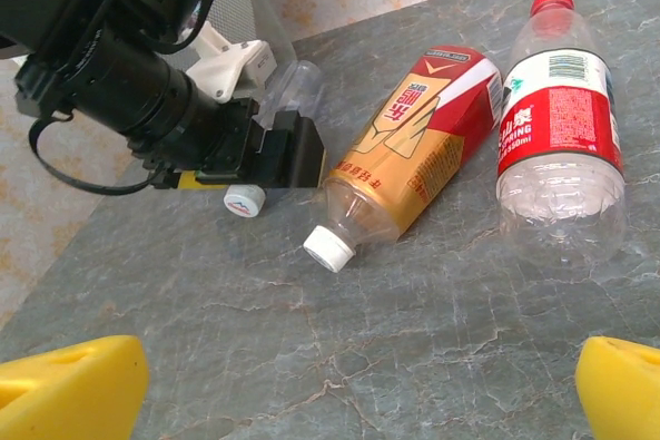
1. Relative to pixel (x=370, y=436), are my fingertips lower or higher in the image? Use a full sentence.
The fingertips are higher in the image.
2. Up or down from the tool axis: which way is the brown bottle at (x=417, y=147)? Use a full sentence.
To aim directly at the brown bottle at (x=417, y=147), the end effector must shift, in its own frame, down.
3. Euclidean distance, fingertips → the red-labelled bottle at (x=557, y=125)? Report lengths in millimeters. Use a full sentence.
Distance from the claw tips to the red-labelled bottle at (x=557, y=125) is estimated at 190 millimeters.
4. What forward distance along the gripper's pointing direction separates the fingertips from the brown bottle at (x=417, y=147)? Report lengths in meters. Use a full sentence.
To be level with the brown bottle at (x=417, y=147), the gripper must still advance 0.197 meters.
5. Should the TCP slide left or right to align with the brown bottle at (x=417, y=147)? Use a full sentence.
Aligning the TCP with the brown bottle at (x=417, y=147) requires a shift to the right.
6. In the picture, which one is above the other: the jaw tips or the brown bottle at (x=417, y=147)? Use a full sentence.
The brown bottle at (x=417, y=147) appears above the jaw tips in the picture.
